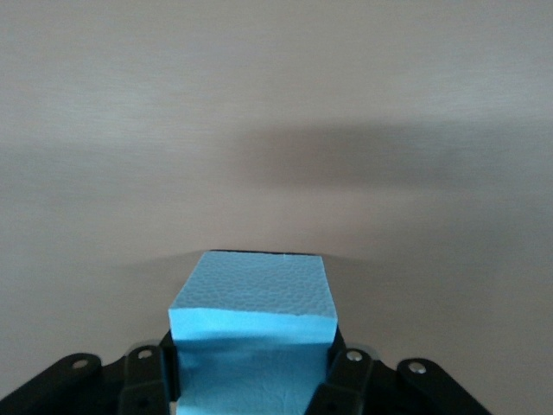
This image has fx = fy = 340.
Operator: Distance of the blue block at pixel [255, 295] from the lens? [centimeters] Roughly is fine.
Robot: It's roughly 13 centimeters from the lens.
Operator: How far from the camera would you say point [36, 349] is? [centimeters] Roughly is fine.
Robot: About 17 centimeters from the camera.
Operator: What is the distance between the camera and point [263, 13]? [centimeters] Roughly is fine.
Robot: Point [263, 13] sits about 14 centimeters away.
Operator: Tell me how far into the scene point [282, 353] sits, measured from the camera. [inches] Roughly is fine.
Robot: That's 5 inches.
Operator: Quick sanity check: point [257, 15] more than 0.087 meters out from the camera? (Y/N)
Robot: Y
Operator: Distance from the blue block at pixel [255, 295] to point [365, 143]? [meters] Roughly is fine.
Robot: 0.08 meters
